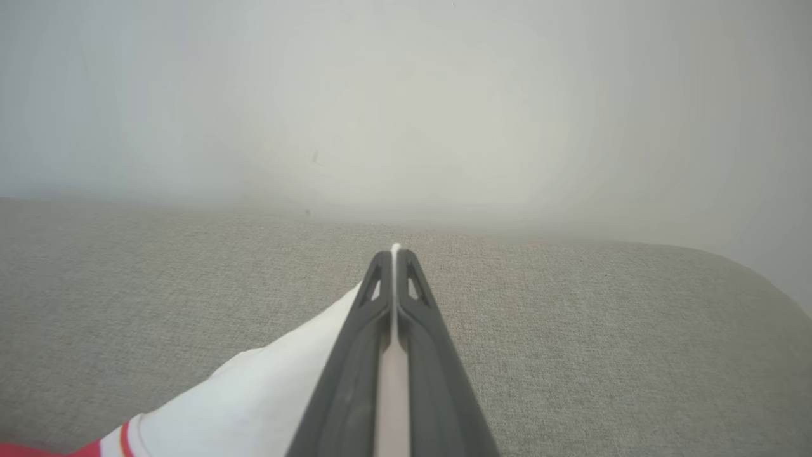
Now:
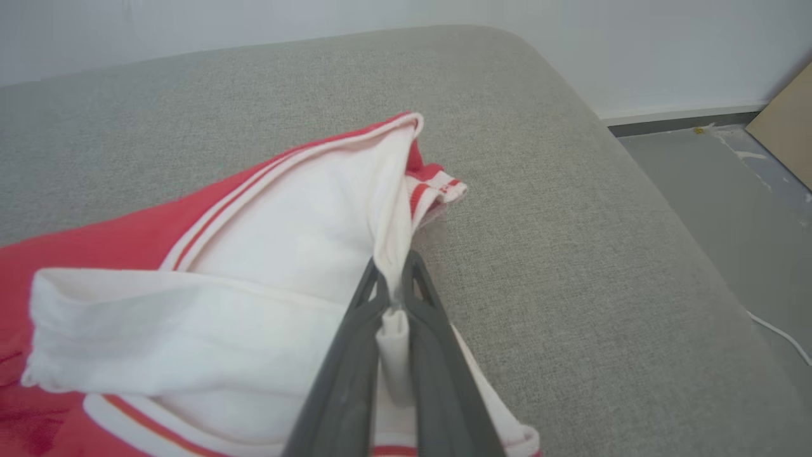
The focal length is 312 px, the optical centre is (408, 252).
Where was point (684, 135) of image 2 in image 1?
out of view
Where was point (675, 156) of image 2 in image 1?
out of view
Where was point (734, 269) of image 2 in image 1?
out of view
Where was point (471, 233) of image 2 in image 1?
out of view
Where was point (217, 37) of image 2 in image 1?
[409, 189]
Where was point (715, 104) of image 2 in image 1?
out of view
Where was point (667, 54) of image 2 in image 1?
out of view
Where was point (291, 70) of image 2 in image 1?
[556, 306]
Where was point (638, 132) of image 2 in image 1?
out of view
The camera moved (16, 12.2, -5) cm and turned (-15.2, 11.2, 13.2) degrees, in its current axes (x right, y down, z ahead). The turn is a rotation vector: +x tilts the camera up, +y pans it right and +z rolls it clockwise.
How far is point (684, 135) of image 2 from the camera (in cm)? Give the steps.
In image 1: out of view, so can't triangulate
Depth ≈ 72.4 cm
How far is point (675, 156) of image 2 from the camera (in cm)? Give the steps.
In image 1: out of view, so can't triangulate
Depth ≈ 68.8 cm
